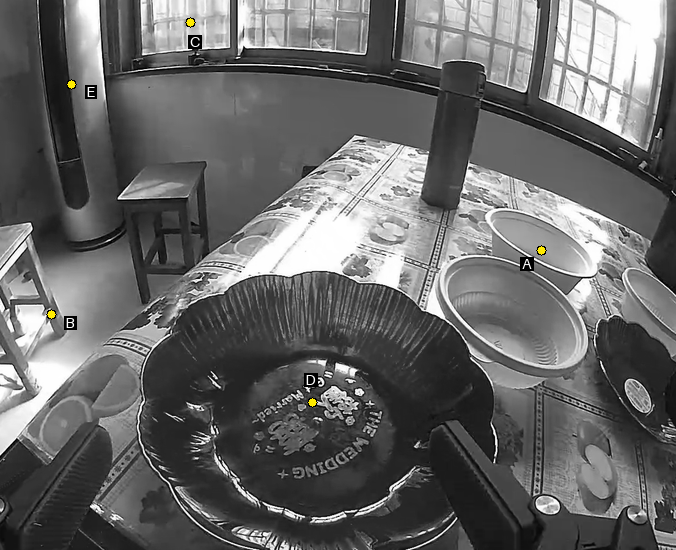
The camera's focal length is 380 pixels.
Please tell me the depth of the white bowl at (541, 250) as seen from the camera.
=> Around 0.44 metres
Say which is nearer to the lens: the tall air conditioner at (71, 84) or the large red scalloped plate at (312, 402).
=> The large red scalloped plate
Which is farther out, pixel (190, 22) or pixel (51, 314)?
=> Pixel (190, 22)
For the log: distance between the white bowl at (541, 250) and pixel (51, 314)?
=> Around 1.46 metres
